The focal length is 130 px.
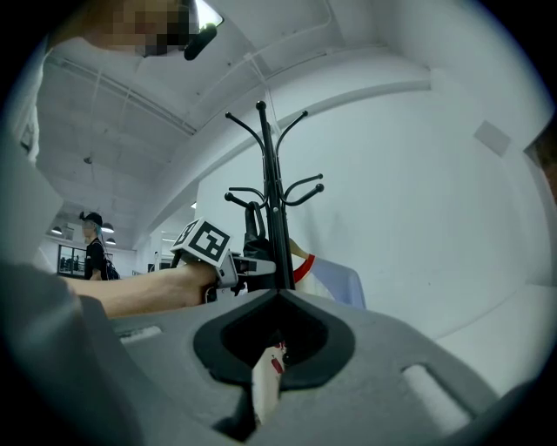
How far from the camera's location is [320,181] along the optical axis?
664 millimetres

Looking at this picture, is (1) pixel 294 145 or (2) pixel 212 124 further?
(2) pixel 212 124

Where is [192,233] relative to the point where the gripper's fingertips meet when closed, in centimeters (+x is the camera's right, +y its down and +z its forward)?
(-11.4, -3.7, 5.9)

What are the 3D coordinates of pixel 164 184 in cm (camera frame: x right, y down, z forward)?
(-251.5, -83.6, 229.9)

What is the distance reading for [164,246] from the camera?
378.7 centimetres

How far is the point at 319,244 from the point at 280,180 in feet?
1.166

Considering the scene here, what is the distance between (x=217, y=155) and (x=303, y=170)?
1.006 meters

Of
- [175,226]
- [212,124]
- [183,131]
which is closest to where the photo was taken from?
[212,124]

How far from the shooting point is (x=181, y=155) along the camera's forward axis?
2.112 metres

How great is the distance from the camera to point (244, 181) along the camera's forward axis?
972 mm

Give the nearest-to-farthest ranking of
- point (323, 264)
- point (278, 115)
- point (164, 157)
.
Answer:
point (323, 264), point (278, 115), point (164, 157)

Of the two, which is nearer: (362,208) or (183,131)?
(362,208)

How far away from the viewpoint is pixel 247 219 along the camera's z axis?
332mm

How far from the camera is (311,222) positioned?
2.090ft

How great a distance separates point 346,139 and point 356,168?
8.41 inches

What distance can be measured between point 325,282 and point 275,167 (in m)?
0.387

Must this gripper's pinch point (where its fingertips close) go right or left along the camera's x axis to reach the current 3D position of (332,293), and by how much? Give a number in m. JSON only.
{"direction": "right", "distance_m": 0.165}

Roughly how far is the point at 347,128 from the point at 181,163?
2614mm

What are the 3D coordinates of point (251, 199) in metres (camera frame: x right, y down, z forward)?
(-0.193, -0.153, 0.883)

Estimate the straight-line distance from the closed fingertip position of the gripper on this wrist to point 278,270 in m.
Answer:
0.217

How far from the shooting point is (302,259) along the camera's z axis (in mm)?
401

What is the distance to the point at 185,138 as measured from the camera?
2145 mm

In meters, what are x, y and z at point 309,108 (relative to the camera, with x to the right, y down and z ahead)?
(0.222, -0.839, 0.779)

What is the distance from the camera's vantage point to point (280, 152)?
0.854 meters

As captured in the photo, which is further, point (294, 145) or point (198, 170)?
point (198, 170)

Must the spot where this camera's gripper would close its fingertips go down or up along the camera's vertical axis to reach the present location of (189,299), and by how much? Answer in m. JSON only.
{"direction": "down", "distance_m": 0.064}

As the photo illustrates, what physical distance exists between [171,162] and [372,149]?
371.5 centimetres
